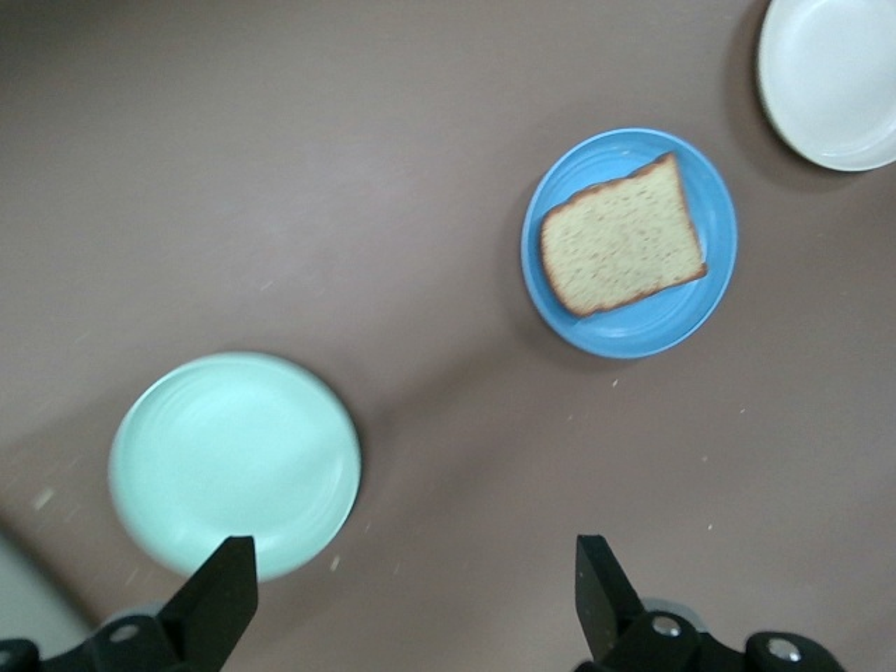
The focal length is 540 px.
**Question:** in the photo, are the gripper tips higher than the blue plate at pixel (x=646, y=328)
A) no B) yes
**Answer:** A

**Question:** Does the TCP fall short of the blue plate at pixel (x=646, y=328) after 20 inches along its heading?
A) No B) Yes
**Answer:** A

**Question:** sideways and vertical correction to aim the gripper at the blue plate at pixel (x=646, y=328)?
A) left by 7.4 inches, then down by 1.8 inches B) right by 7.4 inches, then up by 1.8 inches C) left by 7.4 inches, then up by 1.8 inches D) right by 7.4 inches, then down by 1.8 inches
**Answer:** B

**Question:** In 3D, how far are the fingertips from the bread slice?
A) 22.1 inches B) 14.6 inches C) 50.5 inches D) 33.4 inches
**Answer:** B

